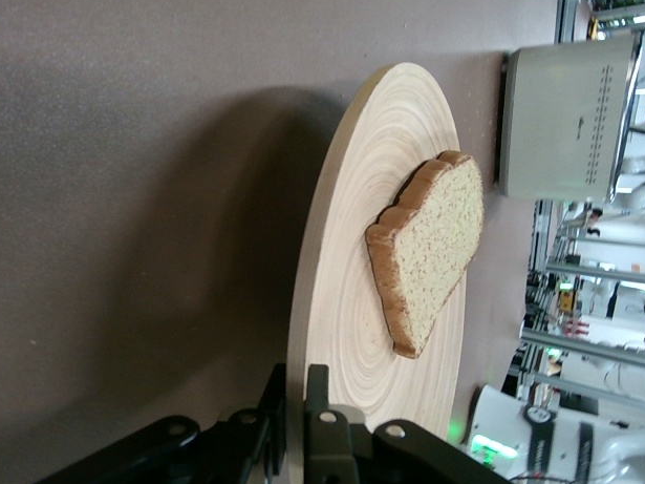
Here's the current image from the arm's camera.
**Question:** depth of the spot at (171, 293)
No need to be exact. Answer in a sentence.
**Answer:** Measured from the camera, the spot at (171, 293) is 0.18 meters away.

**Question:** depth of the plate @ (342, 298)
No need to be exact. Answer in a sentence.
**Answer:** Measured from the camera, the plate @ (342, 298) is 0.23 meters away.

**Question:** depth of the bread @ (426, 246)
No need to be exact. Answer in a sentence.
**Answer:** Measured from the camera, the bread @ (426, 246) is 0.28 meters away.

